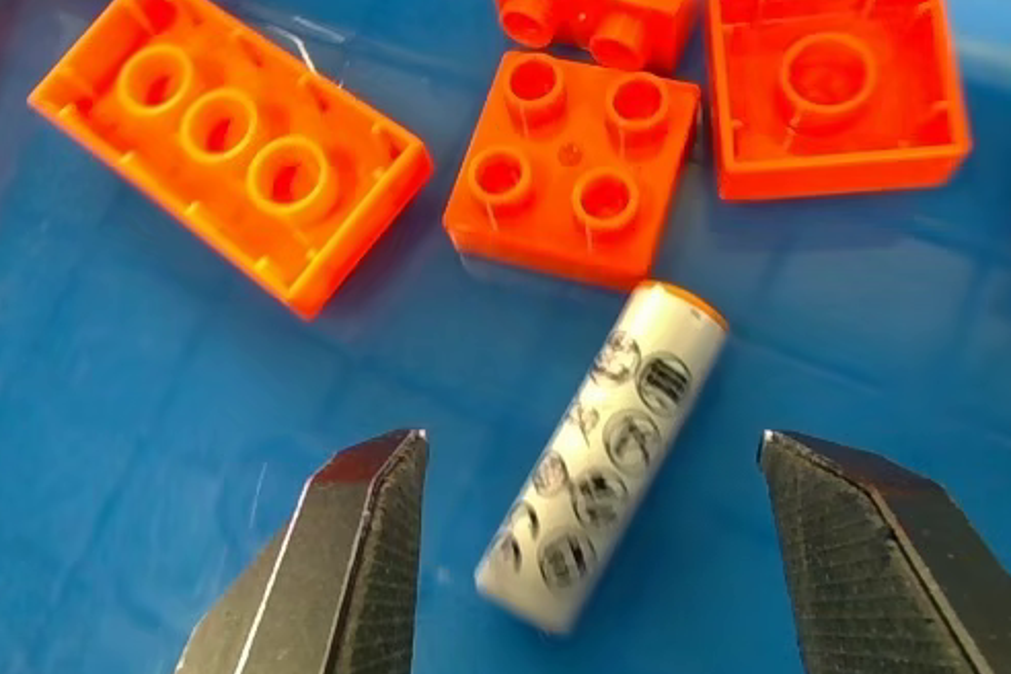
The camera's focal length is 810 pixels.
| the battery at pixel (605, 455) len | 5 centimetres |
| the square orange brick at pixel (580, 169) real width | 3 centimetres |
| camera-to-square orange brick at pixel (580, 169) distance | 13 centimetres |
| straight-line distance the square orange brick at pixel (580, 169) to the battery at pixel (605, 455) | 5 centimetres |
